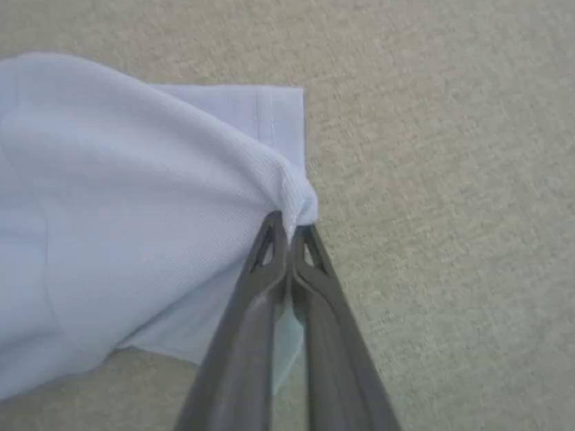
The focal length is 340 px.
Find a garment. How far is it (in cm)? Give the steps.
Location: (59, 188)
Opposite edges: (75, 58), (75, 372)
Apparent size = 372 - 58 = 314 px
Physical size ≈ 11.7 cm
Distance from the camera = focal length · physical size / apparent size = 340 · 11.7 / 314 = 12.7 cm
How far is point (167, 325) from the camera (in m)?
0.12
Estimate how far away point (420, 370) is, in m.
0.12
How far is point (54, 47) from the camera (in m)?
0.15
